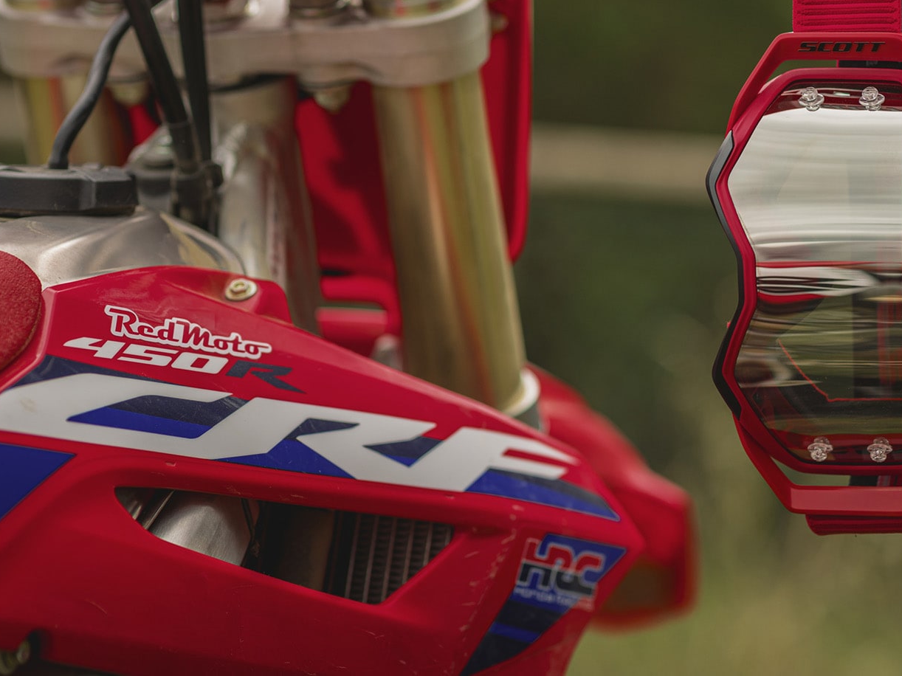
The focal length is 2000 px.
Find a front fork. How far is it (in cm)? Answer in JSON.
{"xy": [412, 171], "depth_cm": 103.4}
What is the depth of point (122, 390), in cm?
85.2
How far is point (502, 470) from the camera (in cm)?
94.7
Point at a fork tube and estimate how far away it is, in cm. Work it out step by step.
Pixel: (450, 242)
Endpoints: (421, 85), (486, 401)
Span in pixels = √((486 − 421)² + (401 − 85)²) = 323 px
Physical span ≈ 17.0 cm
Distance from the camera = focal length × physical span / span in pixels = 2000 × 17.0 / 323 = 105.3 cm
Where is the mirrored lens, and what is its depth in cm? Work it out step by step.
Pixel: (828, 274)
Endpoints: (822, 85), (834, 460)
Span in pixels = √((834 − 822)² + (460 − 85)²) = 375 px
Physical span ≈ 15.4 cm
Distance from the camera = focal length × physical span / span in pixels = 2000 × 15.4 / 375 = 82.1 cm
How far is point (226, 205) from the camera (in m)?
1.026
